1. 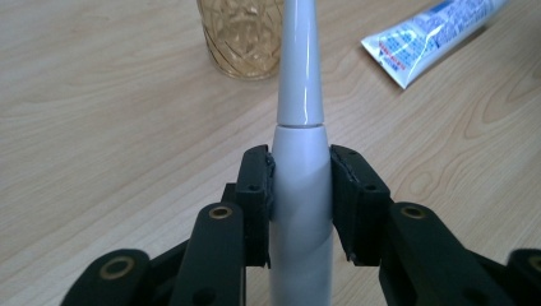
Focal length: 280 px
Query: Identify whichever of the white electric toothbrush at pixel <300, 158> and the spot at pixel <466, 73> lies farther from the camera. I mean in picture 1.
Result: The spot at pixel <466, 73>
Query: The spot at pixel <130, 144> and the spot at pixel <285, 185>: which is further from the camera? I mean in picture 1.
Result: The spot at pixel <130, 144>
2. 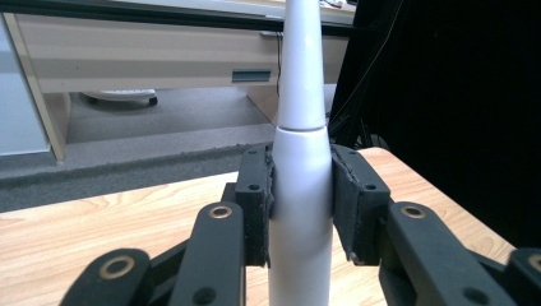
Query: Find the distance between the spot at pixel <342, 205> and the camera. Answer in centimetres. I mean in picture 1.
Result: 8.7 centimetres
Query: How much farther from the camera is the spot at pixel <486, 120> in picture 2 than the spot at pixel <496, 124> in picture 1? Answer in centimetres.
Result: 66.1 centimetres
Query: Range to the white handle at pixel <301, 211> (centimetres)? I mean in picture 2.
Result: 9.3 centimetres
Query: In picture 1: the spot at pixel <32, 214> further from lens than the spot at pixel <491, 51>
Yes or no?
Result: No
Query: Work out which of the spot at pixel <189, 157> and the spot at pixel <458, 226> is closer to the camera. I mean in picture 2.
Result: The spot at pixel <458, 226>
